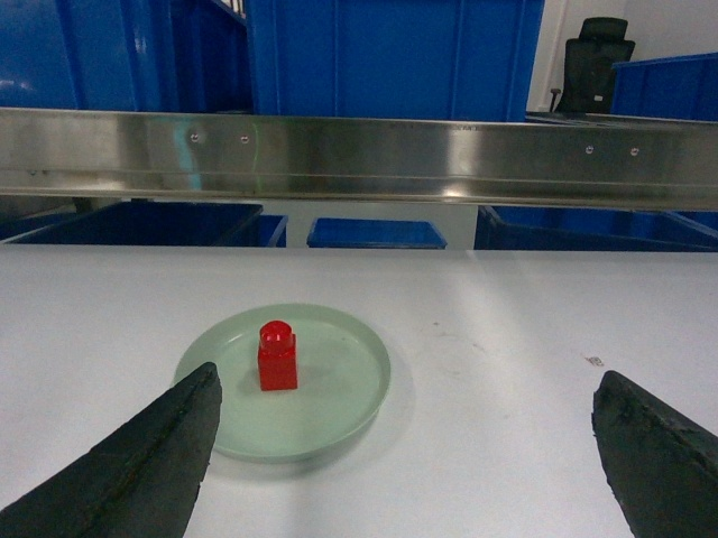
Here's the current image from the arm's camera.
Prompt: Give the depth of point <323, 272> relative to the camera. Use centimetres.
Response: ~56.1 cm

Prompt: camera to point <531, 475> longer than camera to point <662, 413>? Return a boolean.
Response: True

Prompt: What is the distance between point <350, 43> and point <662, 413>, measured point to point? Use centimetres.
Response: ~49.4 cm

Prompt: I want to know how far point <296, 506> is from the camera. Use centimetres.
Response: ~29.5 cm

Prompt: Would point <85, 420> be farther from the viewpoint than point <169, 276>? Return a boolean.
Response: False

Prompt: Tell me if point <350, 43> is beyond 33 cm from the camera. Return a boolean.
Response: True

